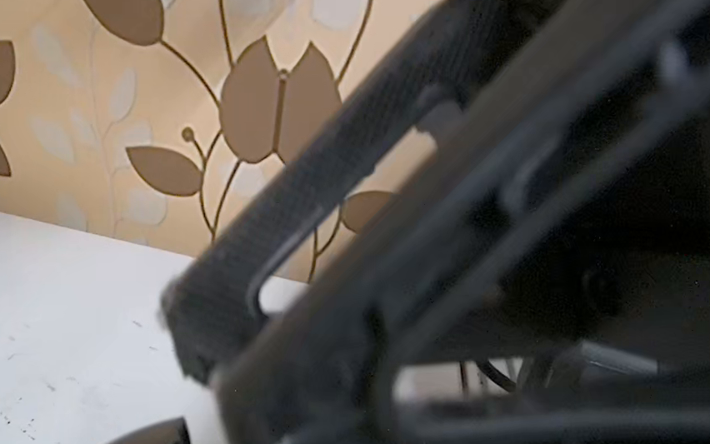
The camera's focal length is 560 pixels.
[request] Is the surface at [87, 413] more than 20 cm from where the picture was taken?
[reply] yes
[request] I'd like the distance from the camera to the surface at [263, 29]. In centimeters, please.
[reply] 65.3 cm
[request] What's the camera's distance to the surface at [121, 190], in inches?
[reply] 28.4 in
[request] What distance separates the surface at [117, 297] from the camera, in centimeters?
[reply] 54.1 cm
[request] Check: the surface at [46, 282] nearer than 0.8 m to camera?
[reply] yes
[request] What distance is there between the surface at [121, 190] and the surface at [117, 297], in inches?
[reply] 8.8 in
